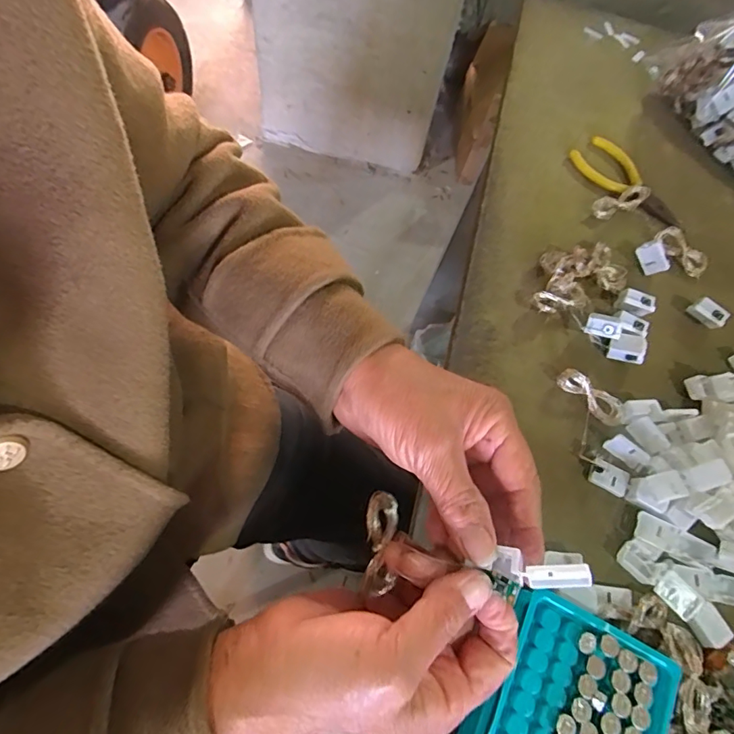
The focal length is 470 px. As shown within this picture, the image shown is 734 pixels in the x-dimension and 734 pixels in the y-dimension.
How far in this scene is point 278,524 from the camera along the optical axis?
48.4 cm

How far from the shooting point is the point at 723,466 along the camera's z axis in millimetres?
324

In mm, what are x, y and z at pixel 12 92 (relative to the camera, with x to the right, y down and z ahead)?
(-119, -92, 159)

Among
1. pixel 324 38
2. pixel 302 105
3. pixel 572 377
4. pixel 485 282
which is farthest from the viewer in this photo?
pixel 302 105

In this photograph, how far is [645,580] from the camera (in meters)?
0.319

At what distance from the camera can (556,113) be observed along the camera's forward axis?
1.606 feet

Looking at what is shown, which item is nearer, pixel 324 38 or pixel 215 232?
pixel 215 232

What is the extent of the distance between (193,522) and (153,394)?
16.3 centimetres

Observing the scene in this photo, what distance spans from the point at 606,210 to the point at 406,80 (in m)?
0.865

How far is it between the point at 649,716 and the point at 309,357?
273 mm

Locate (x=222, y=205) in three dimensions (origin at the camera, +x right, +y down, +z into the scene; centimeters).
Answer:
(-8.6, -9.6, 28.1)

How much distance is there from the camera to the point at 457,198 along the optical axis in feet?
4.414

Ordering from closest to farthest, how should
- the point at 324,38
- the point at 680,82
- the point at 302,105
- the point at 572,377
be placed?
the point at 572,377, the point at 680,82, the point at 324,38, the point at 302,105

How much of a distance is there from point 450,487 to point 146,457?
15.0 centimetres

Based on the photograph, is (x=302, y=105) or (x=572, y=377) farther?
(x=302, y=105)

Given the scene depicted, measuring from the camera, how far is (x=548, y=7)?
0.557 metres

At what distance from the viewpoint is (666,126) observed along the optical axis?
1.630ft

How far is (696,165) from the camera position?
0.477 m

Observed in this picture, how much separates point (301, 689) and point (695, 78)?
0.614m

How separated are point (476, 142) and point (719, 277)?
0.954m

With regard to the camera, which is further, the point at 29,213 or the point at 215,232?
the point at 215,232

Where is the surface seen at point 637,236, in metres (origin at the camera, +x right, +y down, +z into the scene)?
(0.246, -0.119, 0.431)

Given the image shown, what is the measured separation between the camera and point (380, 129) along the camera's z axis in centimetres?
122.3
